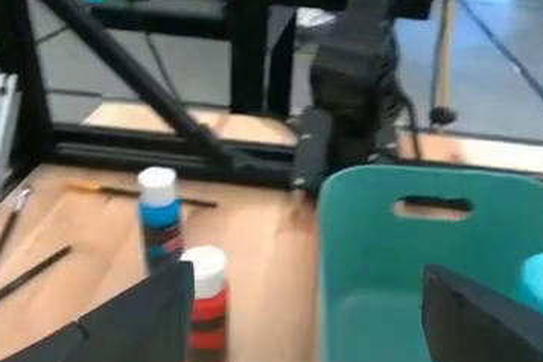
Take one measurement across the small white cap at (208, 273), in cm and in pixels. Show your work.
True span ≈ 3.1 cm
Opposite edges: (199, 247), (216, 294)
Span in the image = √((216 - 199)² + (294 - 247)²) = 50 px
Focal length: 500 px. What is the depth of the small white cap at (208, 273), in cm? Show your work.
Distance = focal length · true span / span in the image = 500 · 3.1 / 50 = 31.0 cm
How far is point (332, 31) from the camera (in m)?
0.476
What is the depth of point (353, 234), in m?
0.387
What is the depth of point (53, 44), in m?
3.417
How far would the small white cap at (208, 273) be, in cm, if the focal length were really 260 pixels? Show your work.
Distance = focal length · true span / span in the image = 260 · 3.1 / 50 = 16.1 cm
